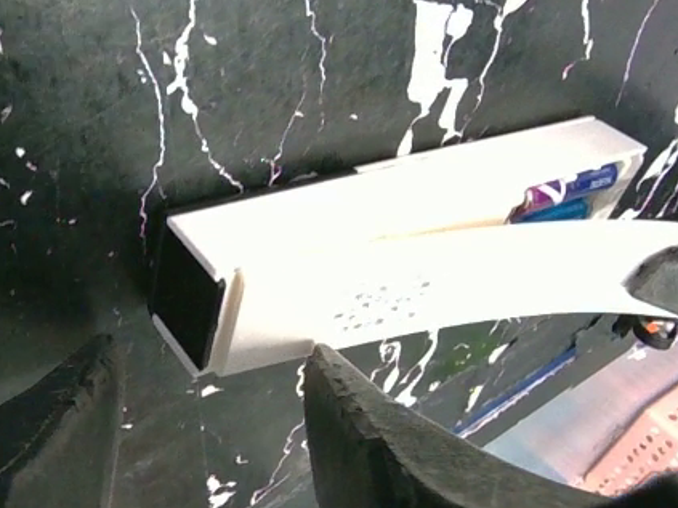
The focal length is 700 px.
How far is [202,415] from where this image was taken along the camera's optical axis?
198 mm

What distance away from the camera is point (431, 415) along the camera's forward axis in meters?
0.340

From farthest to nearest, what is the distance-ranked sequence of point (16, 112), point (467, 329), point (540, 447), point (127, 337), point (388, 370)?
point (540, 447) → point (467, 329) → point (388, 370) → point (127, 337) → point (16, 112)

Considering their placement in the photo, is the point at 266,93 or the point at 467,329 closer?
the point at 266,93

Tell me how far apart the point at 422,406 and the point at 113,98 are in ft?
0.789

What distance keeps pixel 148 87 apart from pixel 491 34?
0.090m

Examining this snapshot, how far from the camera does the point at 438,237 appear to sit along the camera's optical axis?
6.22 inches

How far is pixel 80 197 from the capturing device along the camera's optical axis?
11.9 centimetres

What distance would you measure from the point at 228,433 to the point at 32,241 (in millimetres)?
116

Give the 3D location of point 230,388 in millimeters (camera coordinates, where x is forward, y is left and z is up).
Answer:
(198, 32, -39)

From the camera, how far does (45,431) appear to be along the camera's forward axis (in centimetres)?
8.7

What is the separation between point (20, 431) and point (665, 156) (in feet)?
0.926

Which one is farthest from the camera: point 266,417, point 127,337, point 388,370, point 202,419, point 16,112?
point 388,370

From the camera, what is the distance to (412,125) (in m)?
0.173

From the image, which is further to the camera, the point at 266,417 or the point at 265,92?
the point at 266,417

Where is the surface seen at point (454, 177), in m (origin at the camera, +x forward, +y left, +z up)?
(0.173, -0.027, 0.018)

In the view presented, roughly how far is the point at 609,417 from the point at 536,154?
1.878 ft

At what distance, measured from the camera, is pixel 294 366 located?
0.214 meters

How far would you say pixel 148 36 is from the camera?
0.356ft

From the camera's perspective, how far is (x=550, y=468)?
2.240 feet

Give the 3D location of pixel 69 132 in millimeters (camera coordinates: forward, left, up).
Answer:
(109, 44, 20)

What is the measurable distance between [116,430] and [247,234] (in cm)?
5.0

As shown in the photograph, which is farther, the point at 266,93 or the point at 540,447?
the point at 540,447
